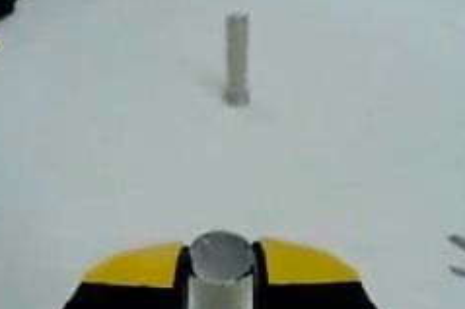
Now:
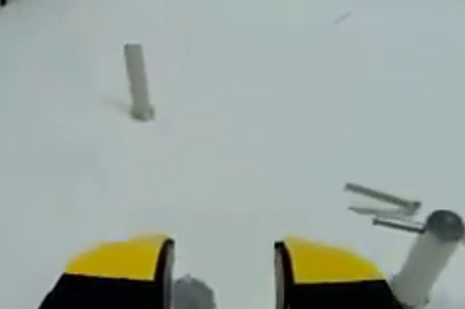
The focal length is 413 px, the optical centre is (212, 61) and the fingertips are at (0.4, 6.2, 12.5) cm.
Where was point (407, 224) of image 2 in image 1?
out of view
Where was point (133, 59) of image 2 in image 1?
[236, 32]
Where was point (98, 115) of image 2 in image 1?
[187, 89]
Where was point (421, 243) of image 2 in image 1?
out of view
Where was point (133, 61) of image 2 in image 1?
[235, 35]
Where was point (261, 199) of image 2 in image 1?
[349, 222]
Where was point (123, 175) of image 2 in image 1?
[197, 168]
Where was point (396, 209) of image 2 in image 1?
out of view
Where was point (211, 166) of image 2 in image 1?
[302, 177]
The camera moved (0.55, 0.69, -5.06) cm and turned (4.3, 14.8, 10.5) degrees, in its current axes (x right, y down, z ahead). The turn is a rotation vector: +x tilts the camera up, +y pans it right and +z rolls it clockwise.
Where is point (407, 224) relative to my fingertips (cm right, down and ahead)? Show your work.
Same point in image 1: out of view, so can't triangulate
Depth by eye ≈ 15.3 cm
Right of the camera ≈ 8.4 cm
Down from the camera ≈ 7.0 cm
From the fingertips = (right, down, depth) − fingertips = (8.4, 7.0, 15.3) − (0.4, 6.2, 12.5) = (8.0, 0.8, 2.8) cm
Between the fingers? no
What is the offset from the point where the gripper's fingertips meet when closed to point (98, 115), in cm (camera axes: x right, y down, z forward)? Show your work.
Same point in image 1: (187, 89)
Lens distortion: too large to triangulate
Depth by eye ≈ 33.3 cm
Right of the camera ≈ -9.5 cm
Down from the camera ≈ 4.5 cm
From the fingertips = (right, down, depth) − fingertips = (-9.5, 4.5, 33.3) − (0.4, 6.2, 12.5) = (-9.9, -1.7, 20.8) cm
Between the fingers? no
